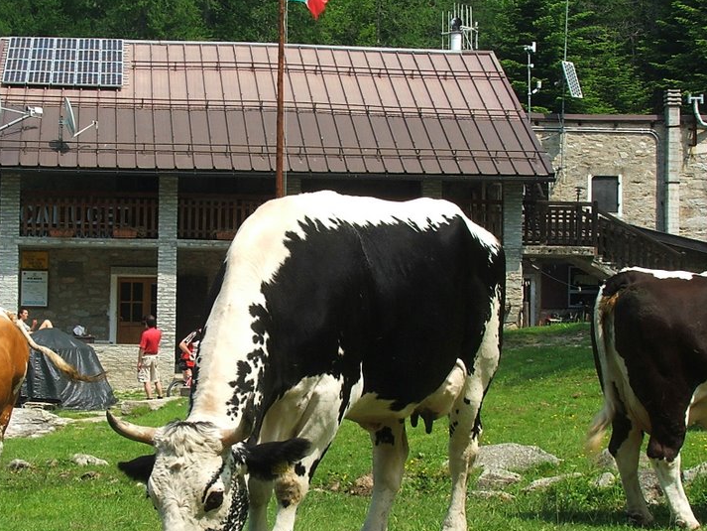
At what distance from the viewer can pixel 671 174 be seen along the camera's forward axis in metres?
41.2

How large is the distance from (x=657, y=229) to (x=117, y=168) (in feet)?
63.6

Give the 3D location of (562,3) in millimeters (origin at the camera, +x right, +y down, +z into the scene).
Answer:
(8351, -10461, 50720)

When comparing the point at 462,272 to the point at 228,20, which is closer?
the point at 462,272

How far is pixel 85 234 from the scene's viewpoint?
3225 centimetres

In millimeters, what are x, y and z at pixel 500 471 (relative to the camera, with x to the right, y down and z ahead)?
(1418, 1996, 12311)

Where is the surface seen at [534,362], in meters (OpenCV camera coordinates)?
(3.51, 1.88, 24.63)

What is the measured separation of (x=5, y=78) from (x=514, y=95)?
553 inches

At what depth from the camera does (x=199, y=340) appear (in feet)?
22.2

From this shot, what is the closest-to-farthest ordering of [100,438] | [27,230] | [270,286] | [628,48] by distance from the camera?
[270,286]
[100,438]
[27,230]
[628,48]

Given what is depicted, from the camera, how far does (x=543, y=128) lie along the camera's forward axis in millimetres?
40959

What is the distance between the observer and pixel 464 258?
27.5 feet

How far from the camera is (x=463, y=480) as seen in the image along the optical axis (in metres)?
8.32

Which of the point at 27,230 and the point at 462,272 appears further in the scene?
the point at 27,230

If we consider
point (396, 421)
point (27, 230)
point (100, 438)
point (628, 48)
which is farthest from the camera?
point (628, 48)

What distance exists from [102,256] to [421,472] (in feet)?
72.3

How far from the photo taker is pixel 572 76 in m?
43.7

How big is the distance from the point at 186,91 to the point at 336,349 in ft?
91.4

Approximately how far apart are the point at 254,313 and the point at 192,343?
60.6ft

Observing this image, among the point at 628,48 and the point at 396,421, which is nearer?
the point at 396,421

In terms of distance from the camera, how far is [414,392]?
782 cm

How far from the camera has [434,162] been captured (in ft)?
106

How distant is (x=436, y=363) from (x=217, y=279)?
163cm
